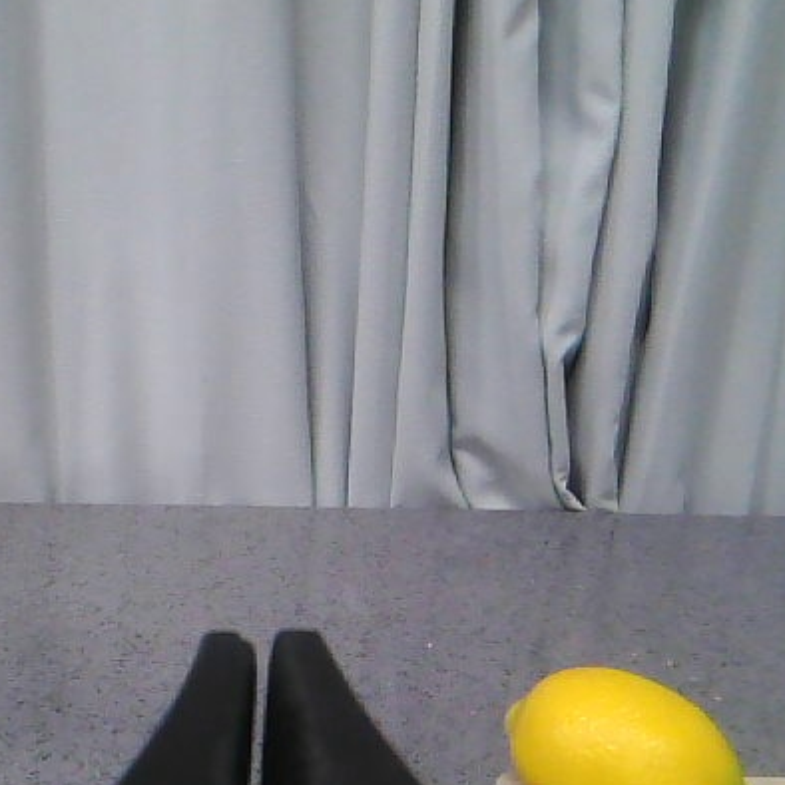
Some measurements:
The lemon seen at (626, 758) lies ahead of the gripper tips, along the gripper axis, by 200 mm.
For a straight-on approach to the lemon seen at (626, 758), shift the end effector 137 mm right and 172 mm down.
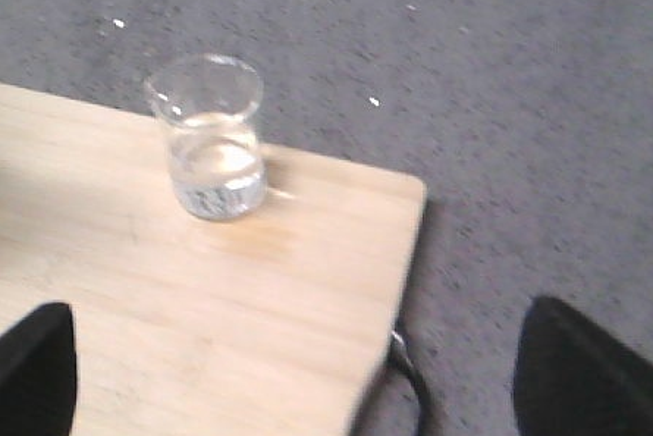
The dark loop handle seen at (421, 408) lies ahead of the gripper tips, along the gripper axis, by 123 mm.
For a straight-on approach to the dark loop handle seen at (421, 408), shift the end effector 44 mm right and 115 mm down.
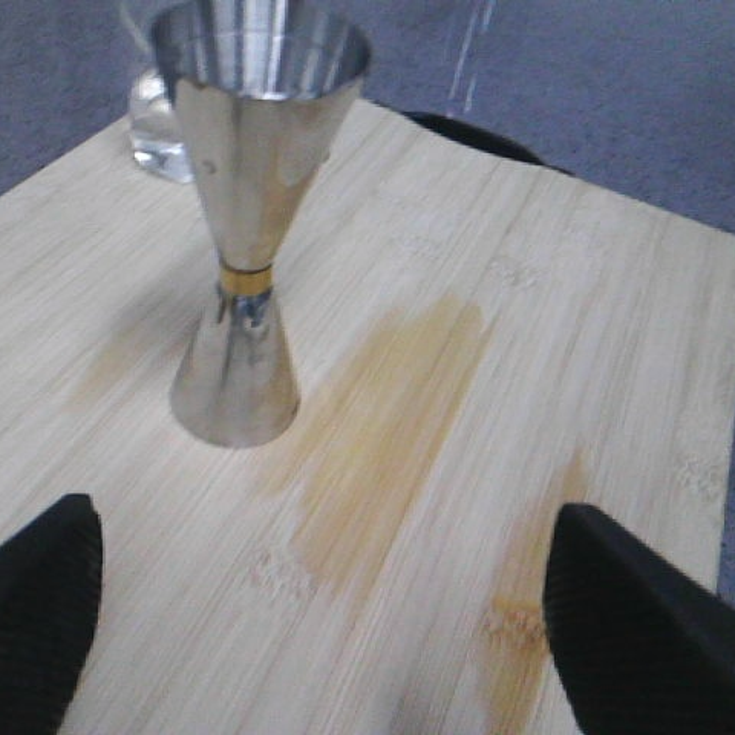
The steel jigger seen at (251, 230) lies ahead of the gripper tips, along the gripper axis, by 81 mm.
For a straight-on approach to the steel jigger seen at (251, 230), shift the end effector 18 mm left and 32 mm up.
